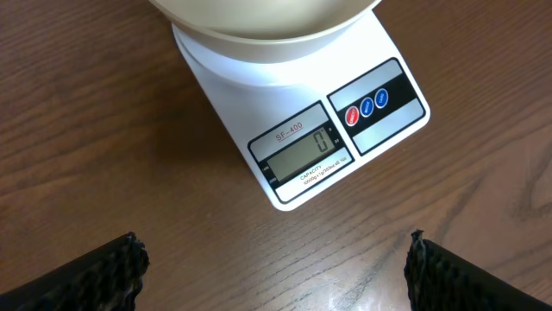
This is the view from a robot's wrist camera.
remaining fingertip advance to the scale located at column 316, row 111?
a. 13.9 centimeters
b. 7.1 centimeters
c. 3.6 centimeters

a.

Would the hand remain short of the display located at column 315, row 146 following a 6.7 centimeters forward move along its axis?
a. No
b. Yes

b.

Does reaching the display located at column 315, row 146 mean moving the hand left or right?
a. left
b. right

b.

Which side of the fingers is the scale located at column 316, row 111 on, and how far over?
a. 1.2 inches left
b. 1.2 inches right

b.

